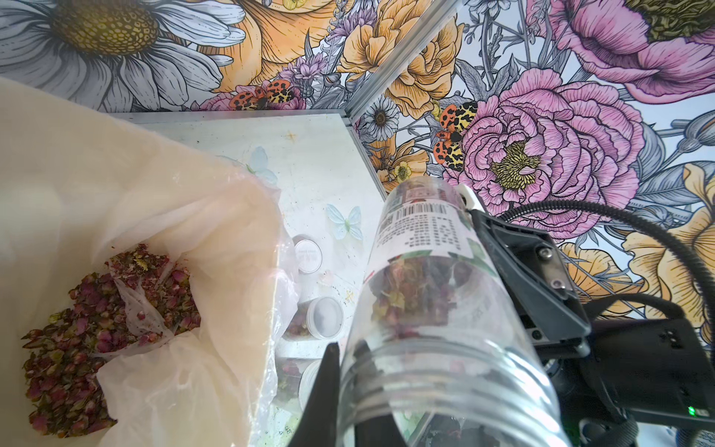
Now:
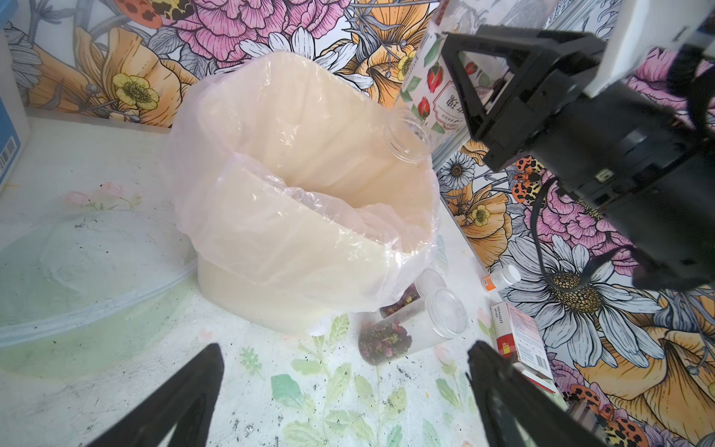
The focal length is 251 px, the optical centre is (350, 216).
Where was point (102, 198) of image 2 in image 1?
out of view
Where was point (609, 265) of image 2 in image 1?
hidden
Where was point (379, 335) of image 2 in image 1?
hidden
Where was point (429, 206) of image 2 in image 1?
[258, 357]
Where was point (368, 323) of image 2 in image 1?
hidden
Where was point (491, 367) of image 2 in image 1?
on the gripper
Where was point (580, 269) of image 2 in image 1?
hidden
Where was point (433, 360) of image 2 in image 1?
hidden
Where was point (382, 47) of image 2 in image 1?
out of view
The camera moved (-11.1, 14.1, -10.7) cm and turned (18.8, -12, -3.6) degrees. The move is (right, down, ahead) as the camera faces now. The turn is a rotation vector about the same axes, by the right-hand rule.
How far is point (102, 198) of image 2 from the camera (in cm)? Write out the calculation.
Match in image 1: out of view, so can't triangulate
Depth by eye ≈ 35.0 cm
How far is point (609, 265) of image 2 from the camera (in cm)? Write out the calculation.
Match in image 1: hidden, so can't triangulate
Depth by eye ≈ 58.5 cm
